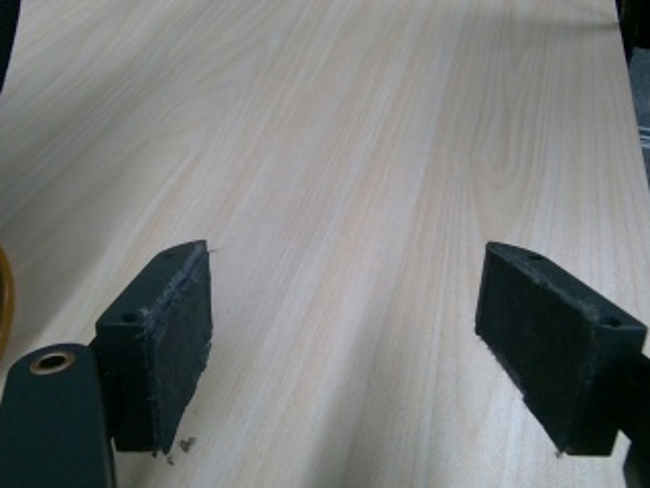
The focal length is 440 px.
1. How much distance separates the camera from the spot at pixel (301, 377)?
approx. 6.4 in
2. What's the distance from my viewpoint to the spot at pixel (634, 236)?
approx. 7.9 in
3. depth check: the spot at pixel (602, 161) vs the spot at pixel (112, 277), which is farther
the spot at pixel (602, 161)
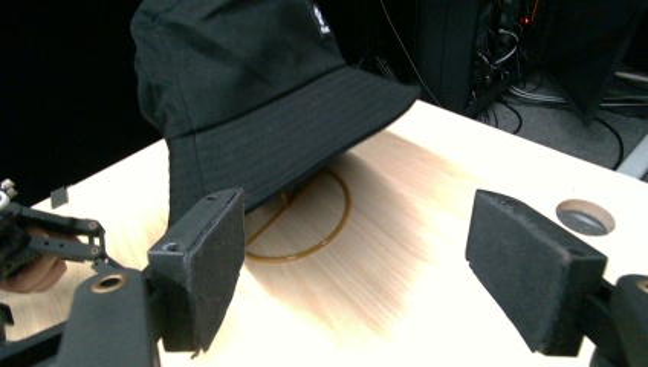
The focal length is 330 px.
4. How much distance separates the camera from the spot at pixel (115, 100)?
approx. 41.4 in
5. What's the distance from my viewpoint to the spot at pixel (468, 292)?
approx. 11.7 in
6. depth check: the spot at pixel (153, 68) vs the spot at pixel (573, 202), which is farther
the spot at pixel (573, 202)
